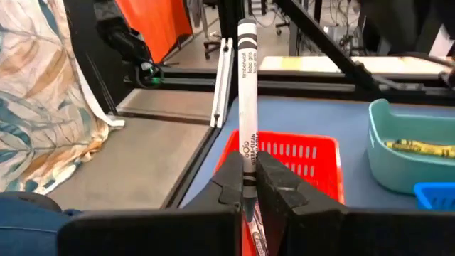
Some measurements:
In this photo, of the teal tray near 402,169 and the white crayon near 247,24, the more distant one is the teal tray.
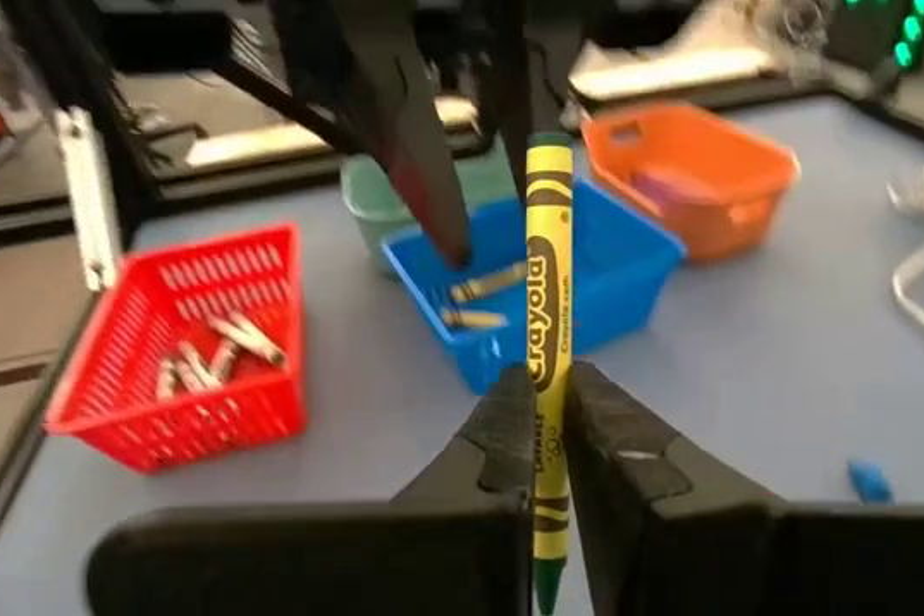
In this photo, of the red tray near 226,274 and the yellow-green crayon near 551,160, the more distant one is the red tray.
